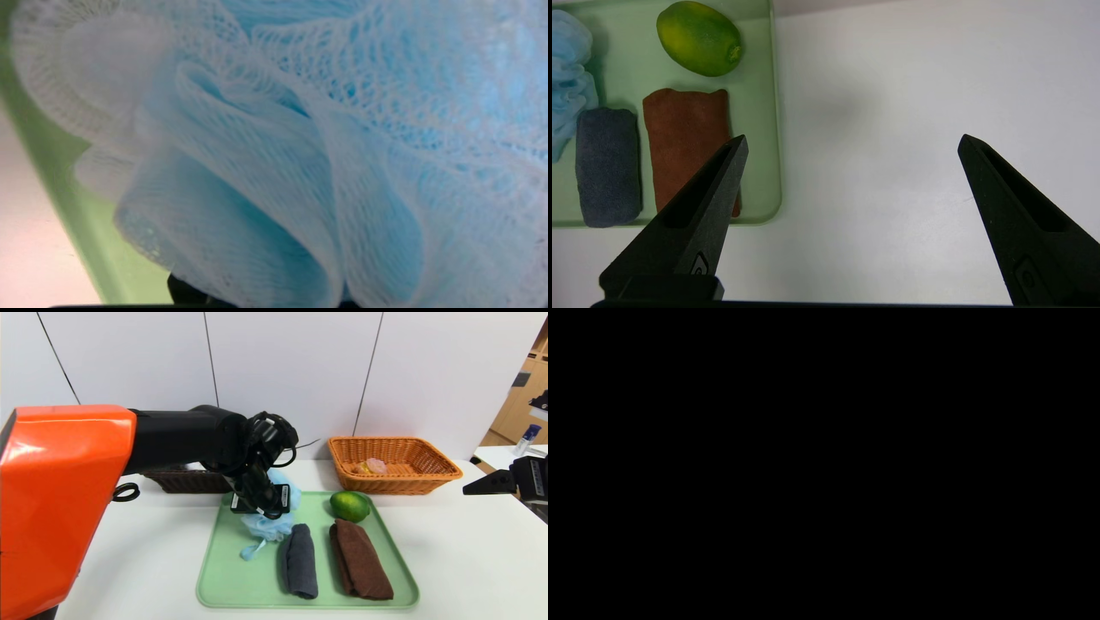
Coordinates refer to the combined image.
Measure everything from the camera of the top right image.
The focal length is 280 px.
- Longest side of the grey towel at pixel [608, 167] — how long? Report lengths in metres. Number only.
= 0.128
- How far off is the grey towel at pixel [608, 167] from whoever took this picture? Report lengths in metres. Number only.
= 0.288
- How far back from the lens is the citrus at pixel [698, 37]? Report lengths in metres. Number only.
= 0.251
